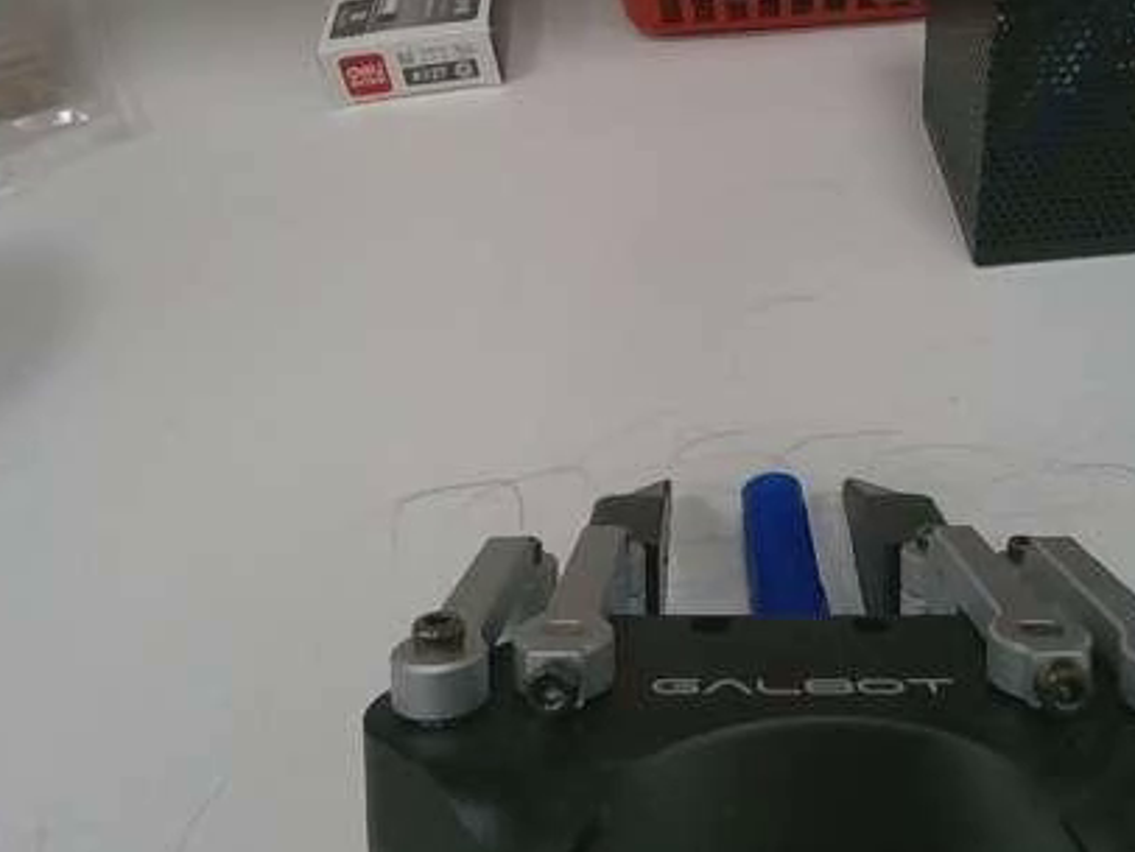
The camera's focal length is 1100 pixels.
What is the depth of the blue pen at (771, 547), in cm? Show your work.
Physical size ≈ 1.4 cm
Edge pixels: (743, 551), (815, 543)
Apparent size = √((815 - 743)² + (551 - 543)²) = 72 px
Depth = focal length × physical size / apparent size = 1100 × 1.4 / 72 = 21.4 cm
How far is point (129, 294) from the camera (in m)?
0.30
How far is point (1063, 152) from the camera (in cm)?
25.7
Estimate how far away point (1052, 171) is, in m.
0.26
